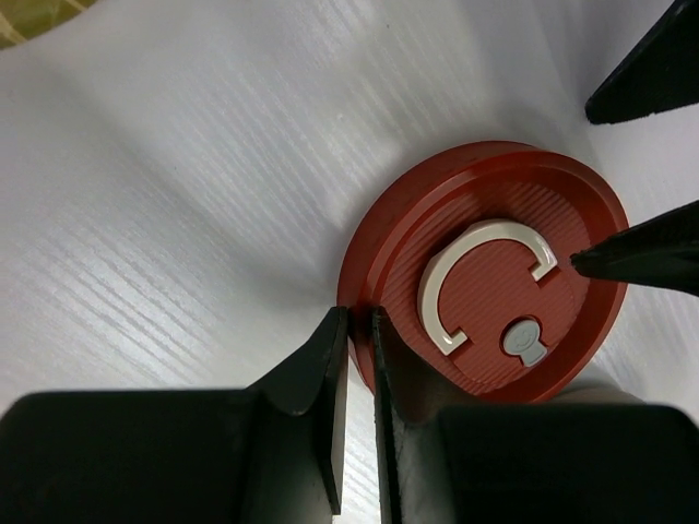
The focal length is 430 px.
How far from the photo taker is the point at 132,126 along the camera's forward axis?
0.389 ft

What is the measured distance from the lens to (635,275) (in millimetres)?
122

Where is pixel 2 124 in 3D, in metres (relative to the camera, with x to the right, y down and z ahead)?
(-0.092, -0.036, 0.111)

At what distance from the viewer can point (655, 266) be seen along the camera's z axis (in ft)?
0.364

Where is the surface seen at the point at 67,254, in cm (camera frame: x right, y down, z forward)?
(-8.6, -0.2, 12.7)

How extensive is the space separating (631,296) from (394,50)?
161 mm

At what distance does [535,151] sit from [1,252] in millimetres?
165

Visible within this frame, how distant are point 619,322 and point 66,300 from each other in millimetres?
232

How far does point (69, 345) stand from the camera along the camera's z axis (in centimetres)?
13.7

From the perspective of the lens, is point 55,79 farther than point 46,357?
No

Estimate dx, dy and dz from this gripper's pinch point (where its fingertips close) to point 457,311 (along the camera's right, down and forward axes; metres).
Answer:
(0.037, -0.001, 0.011)

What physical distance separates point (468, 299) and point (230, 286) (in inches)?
3.37

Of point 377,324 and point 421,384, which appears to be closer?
point 421,384

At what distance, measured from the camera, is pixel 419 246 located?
0.488ft

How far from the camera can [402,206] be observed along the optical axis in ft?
0.444

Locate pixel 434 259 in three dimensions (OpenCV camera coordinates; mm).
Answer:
(28, -1, 150)

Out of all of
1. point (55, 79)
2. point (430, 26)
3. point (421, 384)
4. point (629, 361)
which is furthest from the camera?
point (629, 361)

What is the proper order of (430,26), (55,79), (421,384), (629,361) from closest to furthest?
(421,384)
(55,79)
(430,26)
(629,361)

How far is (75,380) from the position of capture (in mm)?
142

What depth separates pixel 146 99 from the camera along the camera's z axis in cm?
11.7

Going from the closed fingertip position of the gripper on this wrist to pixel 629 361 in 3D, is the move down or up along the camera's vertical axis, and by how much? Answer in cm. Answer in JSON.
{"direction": "down", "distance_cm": 3.2}

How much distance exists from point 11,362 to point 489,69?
0.182 metres

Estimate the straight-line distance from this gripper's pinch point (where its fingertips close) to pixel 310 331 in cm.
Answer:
2.2

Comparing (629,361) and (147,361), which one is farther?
(629,361)

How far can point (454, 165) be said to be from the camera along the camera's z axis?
5.37 inches

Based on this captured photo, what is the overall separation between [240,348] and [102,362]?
46 mm

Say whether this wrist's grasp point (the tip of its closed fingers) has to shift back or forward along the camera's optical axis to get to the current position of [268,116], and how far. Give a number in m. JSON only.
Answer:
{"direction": "back", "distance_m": 0.022}
